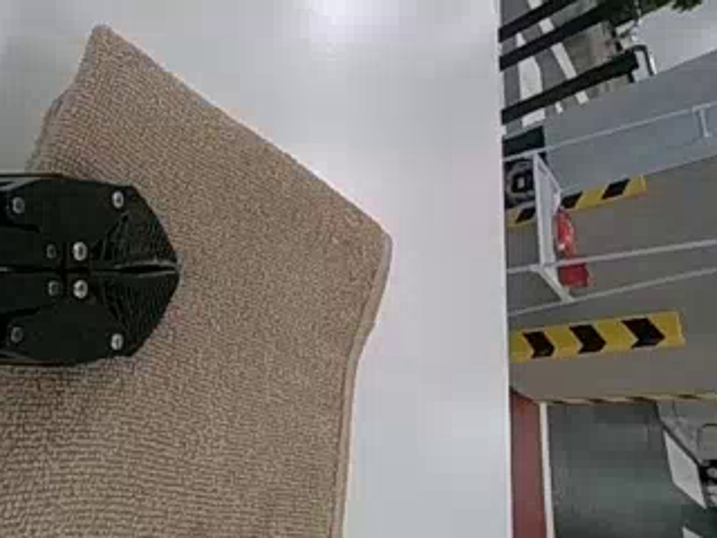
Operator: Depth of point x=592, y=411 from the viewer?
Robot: 322.4 cm
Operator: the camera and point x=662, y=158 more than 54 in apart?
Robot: yes
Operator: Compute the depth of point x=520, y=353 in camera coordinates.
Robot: 209.8 cm
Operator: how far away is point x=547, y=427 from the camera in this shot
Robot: 258.6 cm
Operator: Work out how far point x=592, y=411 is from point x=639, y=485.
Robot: 95.3 cm
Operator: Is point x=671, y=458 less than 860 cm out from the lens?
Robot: yes
